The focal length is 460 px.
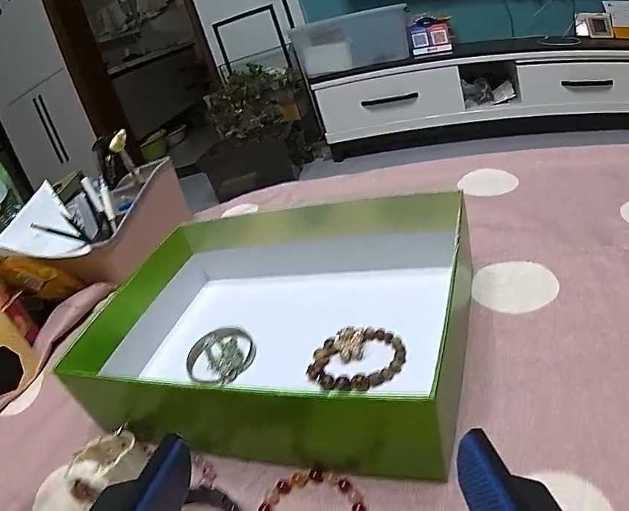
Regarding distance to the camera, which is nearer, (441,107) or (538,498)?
(538,498)

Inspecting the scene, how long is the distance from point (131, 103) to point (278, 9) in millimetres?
1575

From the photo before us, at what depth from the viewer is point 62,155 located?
263.3cm

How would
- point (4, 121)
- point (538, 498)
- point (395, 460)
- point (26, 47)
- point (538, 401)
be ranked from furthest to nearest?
1. point (4, 121)
2. point (26, 47)
3. point (538, 401)
4. point (395, 460)
5. point (538, 498)

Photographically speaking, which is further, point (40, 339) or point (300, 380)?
point (40, 339)

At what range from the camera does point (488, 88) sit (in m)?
1.735

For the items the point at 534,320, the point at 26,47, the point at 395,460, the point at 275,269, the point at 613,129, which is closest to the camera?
the point at 395,460

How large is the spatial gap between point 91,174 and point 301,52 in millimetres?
1677

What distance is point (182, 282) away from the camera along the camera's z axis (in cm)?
44.3

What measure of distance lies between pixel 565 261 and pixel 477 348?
127mm

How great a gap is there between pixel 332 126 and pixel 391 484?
5.948 feet

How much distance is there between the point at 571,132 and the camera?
167.5cm

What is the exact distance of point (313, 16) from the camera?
1.953 meters

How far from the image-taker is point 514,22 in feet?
5.748

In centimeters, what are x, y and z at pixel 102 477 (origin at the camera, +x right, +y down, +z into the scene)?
(-13.7, 13.6, 24.1)

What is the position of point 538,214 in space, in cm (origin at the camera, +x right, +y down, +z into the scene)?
(22.3, -4.7, 41.7)

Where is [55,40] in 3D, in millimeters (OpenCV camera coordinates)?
(-1527, -1341, 2184)

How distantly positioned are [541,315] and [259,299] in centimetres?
24.7

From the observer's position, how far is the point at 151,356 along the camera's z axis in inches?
15.41

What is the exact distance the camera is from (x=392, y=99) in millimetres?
1788

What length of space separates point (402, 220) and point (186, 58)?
3.978 m

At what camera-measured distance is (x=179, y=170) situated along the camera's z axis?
2813 mm

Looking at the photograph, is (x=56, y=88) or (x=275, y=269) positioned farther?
(x=56, y=88)
